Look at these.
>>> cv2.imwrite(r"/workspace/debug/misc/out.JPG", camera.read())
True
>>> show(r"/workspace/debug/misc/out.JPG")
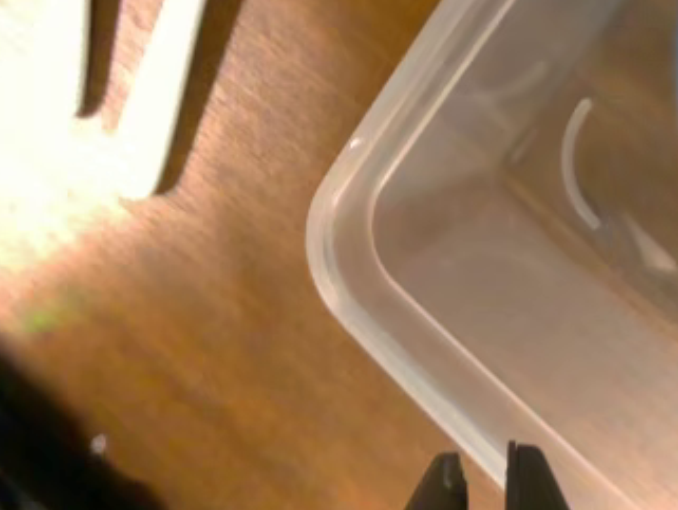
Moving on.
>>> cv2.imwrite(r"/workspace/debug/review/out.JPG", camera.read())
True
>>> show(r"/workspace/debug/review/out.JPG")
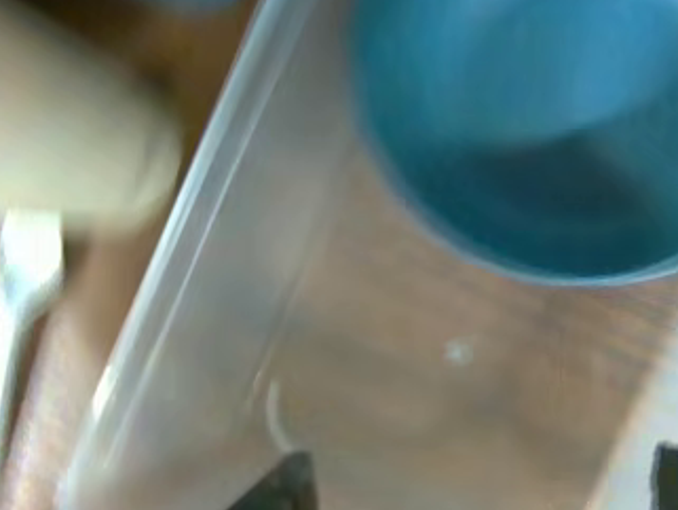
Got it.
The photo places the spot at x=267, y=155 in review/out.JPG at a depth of 315 millimeters.
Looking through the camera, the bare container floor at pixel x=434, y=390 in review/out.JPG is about 306 millimeters away.
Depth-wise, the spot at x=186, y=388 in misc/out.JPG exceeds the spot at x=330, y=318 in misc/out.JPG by 40 millimeters.
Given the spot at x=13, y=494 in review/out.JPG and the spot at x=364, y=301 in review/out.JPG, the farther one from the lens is the spot at x=13, y=494 in review/out.JPG.
